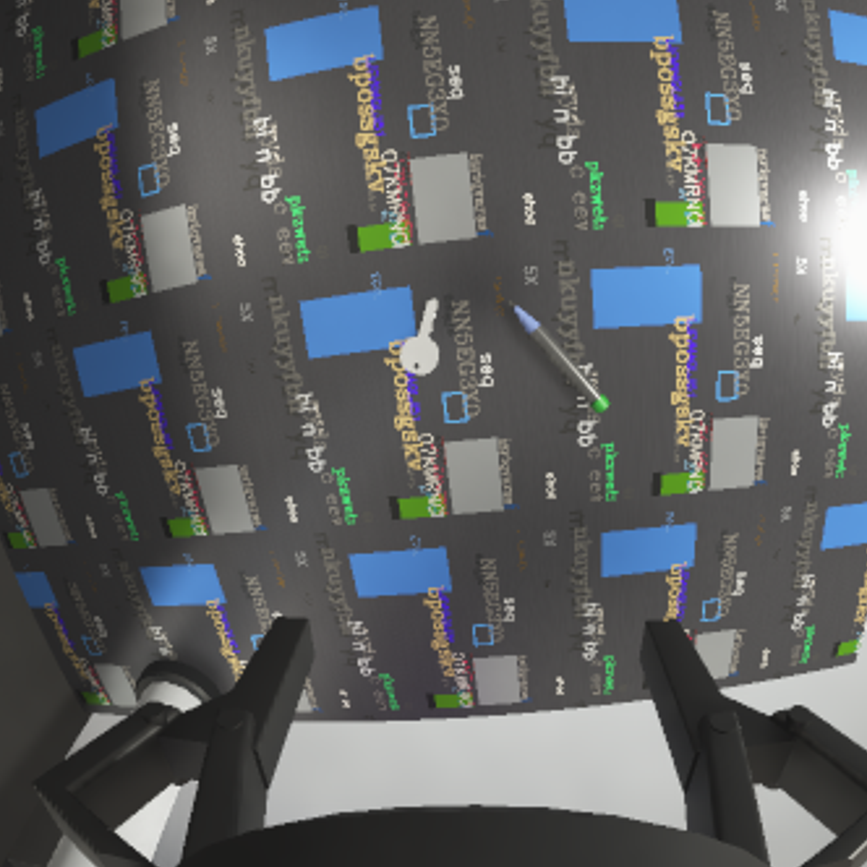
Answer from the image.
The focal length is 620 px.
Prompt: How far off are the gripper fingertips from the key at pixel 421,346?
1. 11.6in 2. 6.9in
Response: 1

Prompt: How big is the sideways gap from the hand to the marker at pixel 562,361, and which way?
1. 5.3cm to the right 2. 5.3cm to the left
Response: 1

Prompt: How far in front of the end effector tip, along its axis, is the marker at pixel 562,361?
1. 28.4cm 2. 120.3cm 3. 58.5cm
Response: 1

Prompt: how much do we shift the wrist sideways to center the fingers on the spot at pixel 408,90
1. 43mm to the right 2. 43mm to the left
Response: 2

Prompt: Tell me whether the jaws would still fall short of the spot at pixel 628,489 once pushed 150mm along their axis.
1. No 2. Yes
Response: 2

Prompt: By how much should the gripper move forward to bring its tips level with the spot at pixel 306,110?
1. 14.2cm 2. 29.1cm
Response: 2

